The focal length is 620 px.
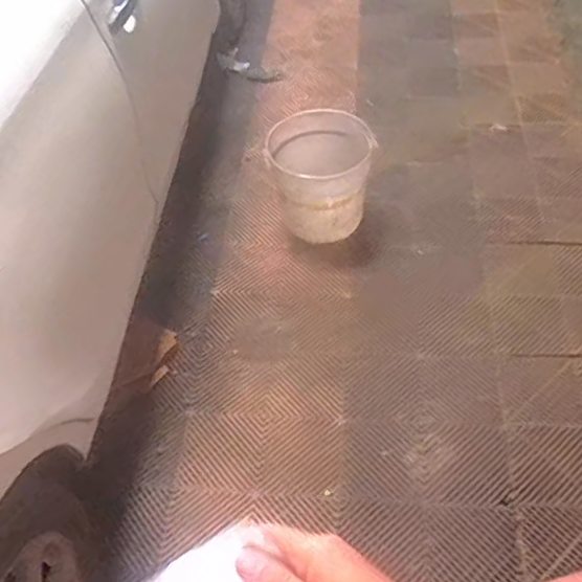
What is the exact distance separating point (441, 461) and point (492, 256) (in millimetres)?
673

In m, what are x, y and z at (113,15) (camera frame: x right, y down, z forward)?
(-0.380, -0.591, 1.325)

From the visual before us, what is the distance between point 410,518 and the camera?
1446 millimetres

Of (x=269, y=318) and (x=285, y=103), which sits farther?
(x=285, y=103)

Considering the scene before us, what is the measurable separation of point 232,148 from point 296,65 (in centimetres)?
55.6

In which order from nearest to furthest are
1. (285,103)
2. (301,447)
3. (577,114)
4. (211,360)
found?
(301,447)
(211,360)
(577,114)
(285,103)

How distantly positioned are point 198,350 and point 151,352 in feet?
0.433

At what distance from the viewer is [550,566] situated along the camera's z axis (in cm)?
136.2

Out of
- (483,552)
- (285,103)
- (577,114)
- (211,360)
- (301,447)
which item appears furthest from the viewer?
(285,103)

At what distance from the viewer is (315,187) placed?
5.964 ft

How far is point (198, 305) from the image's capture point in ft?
6.151

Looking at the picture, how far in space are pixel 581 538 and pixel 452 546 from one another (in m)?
0.282

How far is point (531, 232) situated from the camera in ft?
6.361

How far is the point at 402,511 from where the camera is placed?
1.455 metres

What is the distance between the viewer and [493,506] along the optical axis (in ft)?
4.713

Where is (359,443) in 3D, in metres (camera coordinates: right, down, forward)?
(0.173, 0.385, 1.566)

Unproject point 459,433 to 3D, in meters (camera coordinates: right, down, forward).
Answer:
(0.419, 0.356, 1.543)

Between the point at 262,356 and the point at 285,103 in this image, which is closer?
the point at 262,356

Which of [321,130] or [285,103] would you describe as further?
[285,103]

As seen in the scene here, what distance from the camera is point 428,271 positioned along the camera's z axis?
1818 mm

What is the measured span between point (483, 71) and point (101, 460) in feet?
6.691

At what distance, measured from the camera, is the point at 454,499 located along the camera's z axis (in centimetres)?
145.3

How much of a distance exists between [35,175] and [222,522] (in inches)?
34.91
